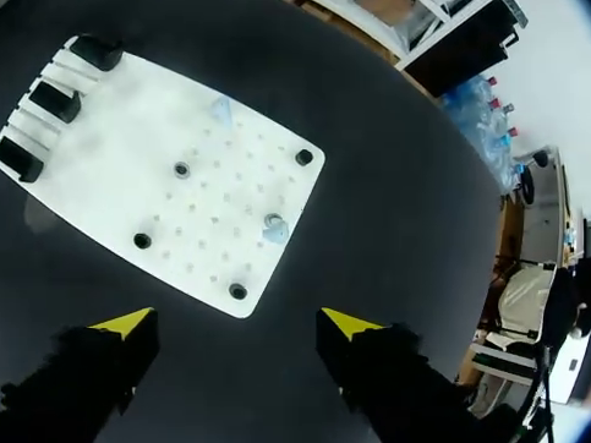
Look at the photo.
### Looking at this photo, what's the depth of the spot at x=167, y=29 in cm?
18.6

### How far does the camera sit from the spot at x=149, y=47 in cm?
17.9

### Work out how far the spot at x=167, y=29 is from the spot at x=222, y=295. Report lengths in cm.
26.4

